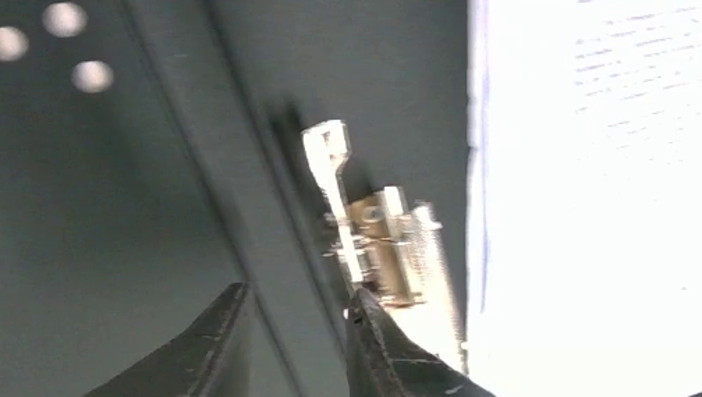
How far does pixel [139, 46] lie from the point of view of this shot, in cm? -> 15.5 centimetres
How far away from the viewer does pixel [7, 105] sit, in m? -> 0.145 metres
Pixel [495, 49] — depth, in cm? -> 19.9 centimetres
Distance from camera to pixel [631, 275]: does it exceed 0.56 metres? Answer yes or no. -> no
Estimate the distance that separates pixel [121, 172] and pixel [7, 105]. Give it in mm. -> 33 millimetres
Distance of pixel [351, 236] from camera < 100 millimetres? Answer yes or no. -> no
